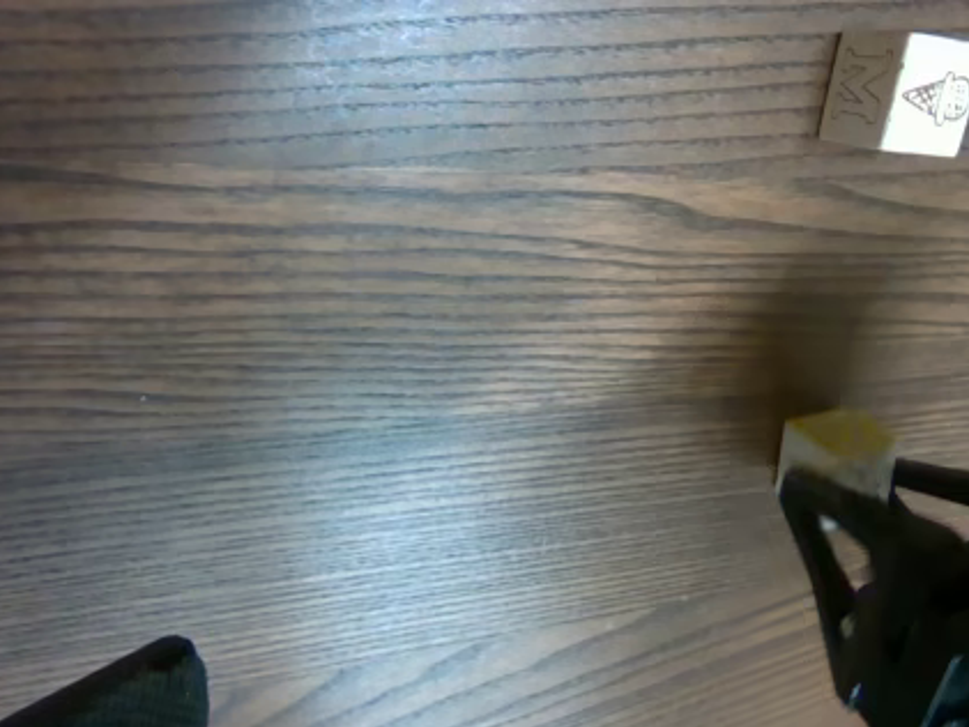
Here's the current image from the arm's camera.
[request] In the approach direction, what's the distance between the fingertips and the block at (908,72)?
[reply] Approximately 15.0 centimeters.
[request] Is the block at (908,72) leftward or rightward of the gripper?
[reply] Easy: right.
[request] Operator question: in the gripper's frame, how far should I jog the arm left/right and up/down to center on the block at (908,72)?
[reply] The gripper should go 8.7 centimeters to the right and 6.7 centimeters up.
